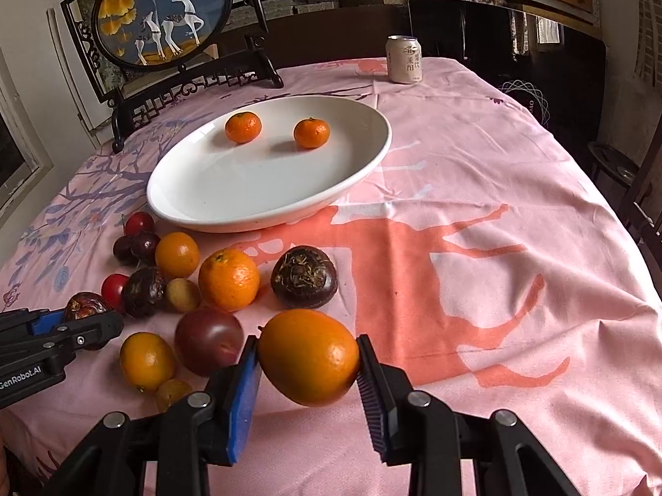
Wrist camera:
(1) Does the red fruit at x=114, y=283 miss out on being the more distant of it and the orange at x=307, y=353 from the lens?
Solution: No
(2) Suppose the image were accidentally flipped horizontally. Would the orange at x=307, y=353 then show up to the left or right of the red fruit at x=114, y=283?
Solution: Left
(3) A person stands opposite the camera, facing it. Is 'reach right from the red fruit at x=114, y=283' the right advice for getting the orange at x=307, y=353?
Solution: No
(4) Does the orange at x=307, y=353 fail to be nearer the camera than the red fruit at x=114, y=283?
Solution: No
